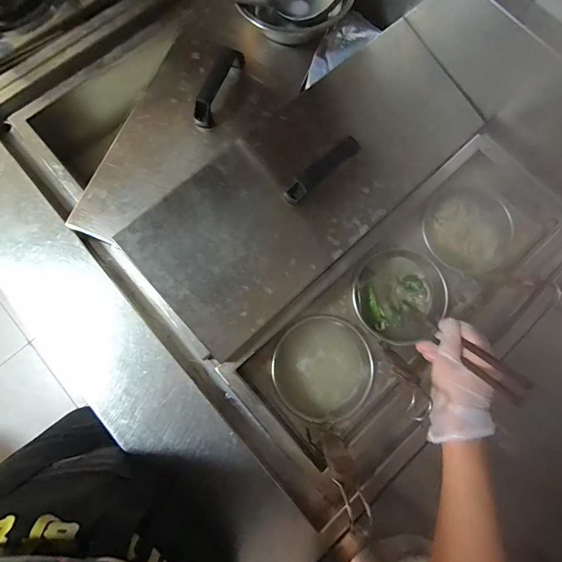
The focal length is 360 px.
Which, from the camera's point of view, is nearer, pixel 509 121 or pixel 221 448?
pixel 221 448

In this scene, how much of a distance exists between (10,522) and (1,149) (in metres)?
0.51

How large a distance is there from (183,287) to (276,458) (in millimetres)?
264

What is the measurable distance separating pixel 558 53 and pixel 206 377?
2.233 feet

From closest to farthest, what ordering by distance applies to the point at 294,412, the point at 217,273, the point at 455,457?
the point at 455,457 → the point at 217,273 → the point at 294,412

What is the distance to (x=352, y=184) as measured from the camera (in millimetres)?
531

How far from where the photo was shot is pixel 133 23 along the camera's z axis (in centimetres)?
59.3

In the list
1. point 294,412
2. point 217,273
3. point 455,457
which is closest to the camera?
point 455,457

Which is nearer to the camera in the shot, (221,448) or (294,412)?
(221,448)

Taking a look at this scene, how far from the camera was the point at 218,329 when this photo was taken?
50.3 centimetres

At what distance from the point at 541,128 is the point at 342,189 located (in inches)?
13.24

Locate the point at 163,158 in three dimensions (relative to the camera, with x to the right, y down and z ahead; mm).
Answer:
(-178, -188, 538)

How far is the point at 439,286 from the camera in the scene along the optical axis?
0.62 metres

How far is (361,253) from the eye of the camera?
557mm

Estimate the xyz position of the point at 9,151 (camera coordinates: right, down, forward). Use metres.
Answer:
(-0.432, -0.208, 0.568)

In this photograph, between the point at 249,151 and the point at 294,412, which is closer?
the point at 249,151

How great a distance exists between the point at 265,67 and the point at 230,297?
1.272 ft

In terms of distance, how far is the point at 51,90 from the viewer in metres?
0.58

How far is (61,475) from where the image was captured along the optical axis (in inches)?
16.69

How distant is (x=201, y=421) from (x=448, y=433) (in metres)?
0.31

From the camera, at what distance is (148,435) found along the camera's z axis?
0.50 m

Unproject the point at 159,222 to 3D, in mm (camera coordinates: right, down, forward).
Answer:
(-168, -82, 494)

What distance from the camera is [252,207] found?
50.9cm
